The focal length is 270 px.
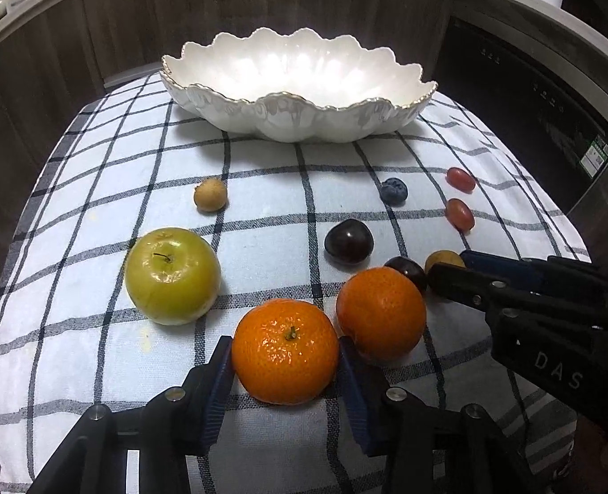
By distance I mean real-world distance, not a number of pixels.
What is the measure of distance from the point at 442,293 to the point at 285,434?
0.360 ft

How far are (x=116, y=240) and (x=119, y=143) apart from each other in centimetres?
13.7

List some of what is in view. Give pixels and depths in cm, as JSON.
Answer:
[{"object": "green apple", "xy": [173, 275], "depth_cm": 10.6}, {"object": "checked cloth", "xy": [110, 349], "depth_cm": 11.5}, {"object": "mandarin", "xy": [286, 362], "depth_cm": 9.1}, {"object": "small tan fruit", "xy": [210, 194], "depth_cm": 16.9}]

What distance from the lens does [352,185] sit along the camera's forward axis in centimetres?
21.0

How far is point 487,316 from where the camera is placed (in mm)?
90

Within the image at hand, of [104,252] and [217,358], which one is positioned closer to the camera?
[217,358]

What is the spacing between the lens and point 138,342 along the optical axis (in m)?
0.12

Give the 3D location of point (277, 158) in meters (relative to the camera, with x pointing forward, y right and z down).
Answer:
(0.221, -0.021, -0.075)

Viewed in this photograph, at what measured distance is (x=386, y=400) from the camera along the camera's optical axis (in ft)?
0.22

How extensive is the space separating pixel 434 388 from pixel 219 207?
17.3 cm

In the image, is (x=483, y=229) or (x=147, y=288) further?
(x=483, y=229)

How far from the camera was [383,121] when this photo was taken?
194 mm

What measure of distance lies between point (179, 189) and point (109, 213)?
6.0cm

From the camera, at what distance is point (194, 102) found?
173mm

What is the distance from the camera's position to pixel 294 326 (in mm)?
100

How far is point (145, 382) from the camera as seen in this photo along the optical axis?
0.11m

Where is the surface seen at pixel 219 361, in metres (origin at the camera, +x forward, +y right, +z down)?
(0.091, -0.031, 0.042)

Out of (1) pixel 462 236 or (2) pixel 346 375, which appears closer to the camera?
(2) pixel 346 375
